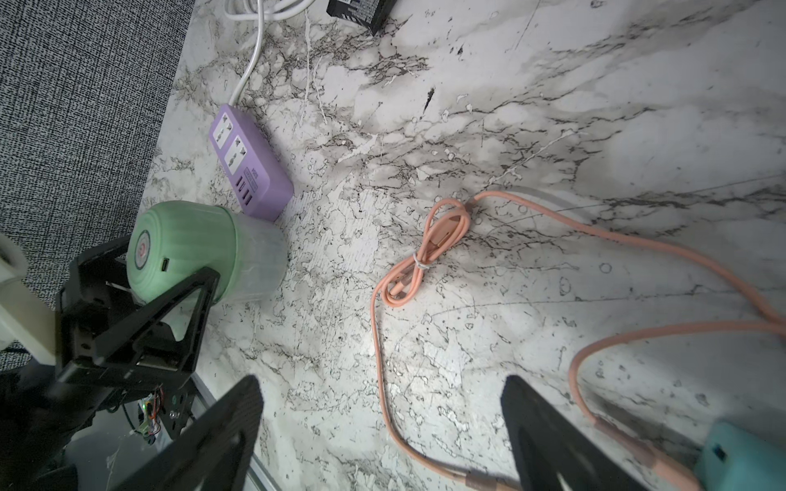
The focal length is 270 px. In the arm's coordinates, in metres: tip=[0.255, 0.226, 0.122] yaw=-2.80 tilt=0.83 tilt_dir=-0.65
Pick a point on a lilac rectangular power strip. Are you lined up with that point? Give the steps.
Lilac rectangular power strip: pixel (260, 183)
Going straight down, the gripper lands at: (468, 347)
Offset right in the picture ≈ -0.198 m
Offset up in the picture ≈ 0.141 m
Picture right, in the arm's axes = (cos(yaw), sin(yaw)) = (cos(-2.80), sin(-2.80)) = (-0.942, -0.335)
Picture up, in the arm's axes = (-sin(yaw), cos(yaw)) = (0.335, -0.942)
Move = offset right * picture right + offset up * picture up = -0.198 * (-0.942, -0.335) + 0.141 * (0.335, -0.942) = (0.234, -0.066) m
New position = tip + move = (0.255, 0.226) + (0.234, -0.066) = (0.489, 0.160) m
Distance to move = sqrt(0.234^2 + (-0.066)^2) = 0.243 m
Lined up (within 0.02 m)? 0.243 >= 0.02, so no
